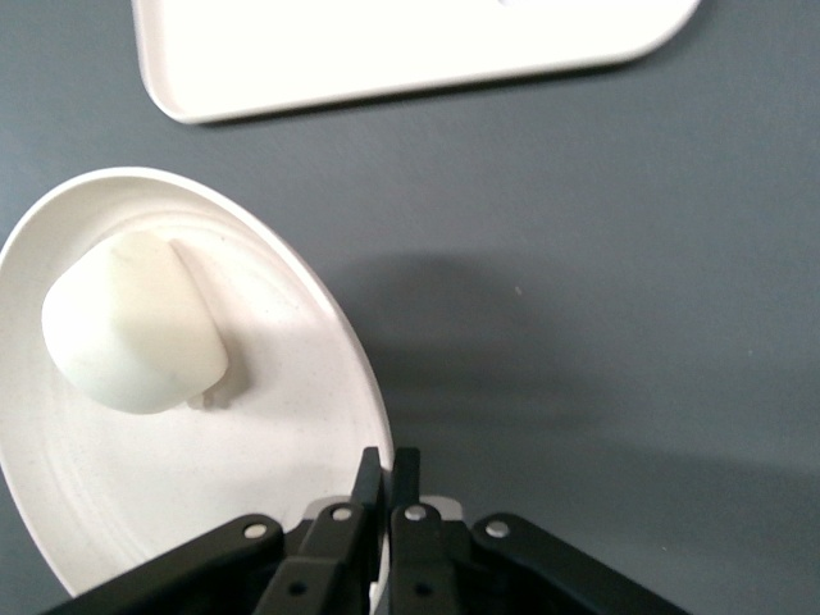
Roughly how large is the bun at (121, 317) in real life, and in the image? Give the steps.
True size: about 5.9 cm
Edges: (84, 256), (174, 405)
Size in the image = sqrt((174 - 84)^2 + (405 - 256)^2) = 174 px
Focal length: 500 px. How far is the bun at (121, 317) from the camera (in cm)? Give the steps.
Distance = focal length * true size / size in the image = 500 * 5.9 / 174 = 17.0 cm
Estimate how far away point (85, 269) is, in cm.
16.3
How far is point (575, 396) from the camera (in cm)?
25.6
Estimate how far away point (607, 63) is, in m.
0.228
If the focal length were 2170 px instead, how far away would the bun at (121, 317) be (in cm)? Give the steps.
Distance = focal length * true size / size in the image = 2170 * 5.9 / 174 = 73.6 cm
